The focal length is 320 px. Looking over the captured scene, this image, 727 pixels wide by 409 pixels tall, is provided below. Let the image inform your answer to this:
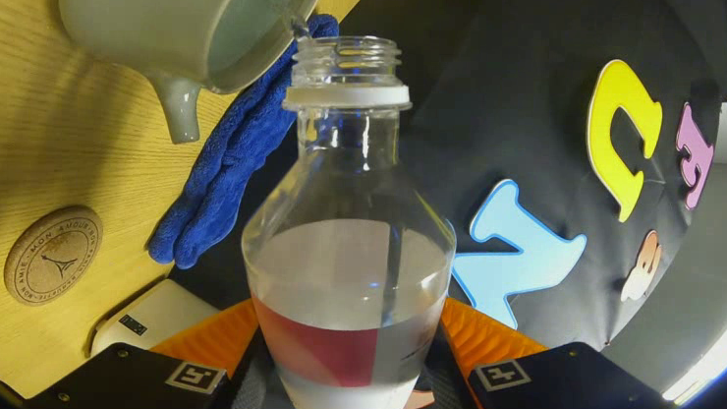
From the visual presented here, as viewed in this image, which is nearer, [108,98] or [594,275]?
[108,98]

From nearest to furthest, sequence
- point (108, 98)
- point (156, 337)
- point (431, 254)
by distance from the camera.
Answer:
point (431, 254)
point (108, 98)
point (156, 337)

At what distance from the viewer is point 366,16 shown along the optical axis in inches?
14.90

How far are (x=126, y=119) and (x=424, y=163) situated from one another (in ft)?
1.199

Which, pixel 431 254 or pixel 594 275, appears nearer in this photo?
pixel 431 254

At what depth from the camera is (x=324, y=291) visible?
75mm

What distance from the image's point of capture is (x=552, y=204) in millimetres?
467

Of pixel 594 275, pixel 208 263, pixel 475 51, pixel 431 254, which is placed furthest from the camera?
pixel 594 275

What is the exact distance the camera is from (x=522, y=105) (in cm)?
41.9

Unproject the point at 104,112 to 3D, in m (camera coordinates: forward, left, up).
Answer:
(0.142, 0.169, 0.059)

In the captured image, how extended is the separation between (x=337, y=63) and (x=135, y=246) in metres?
0.357

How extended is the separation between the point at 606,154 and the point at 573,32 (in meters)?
0.268

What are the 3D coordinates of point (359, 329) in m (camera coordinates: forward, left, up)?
(0.078, 0.001, -0.039)

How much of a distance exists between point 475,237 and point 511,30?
383 millimetres

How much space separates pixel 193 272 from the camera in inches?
17.95

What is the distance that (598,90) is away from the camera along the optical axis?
0.414 metres

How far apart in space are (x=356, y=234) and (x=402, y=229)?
1.2 cm

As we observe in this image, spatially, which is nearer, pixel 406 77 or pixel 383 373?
pixel 383 373

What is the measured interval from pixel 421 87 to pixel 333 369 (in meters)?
0.410

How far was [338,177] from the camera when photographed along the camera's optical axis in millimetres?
81

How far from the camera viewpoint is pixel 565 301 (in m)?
0.544

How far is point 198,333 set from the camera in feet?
0.315

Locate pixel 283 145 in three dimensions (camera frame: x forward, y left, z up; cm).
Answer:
(41.1, 11.0, 9.1)
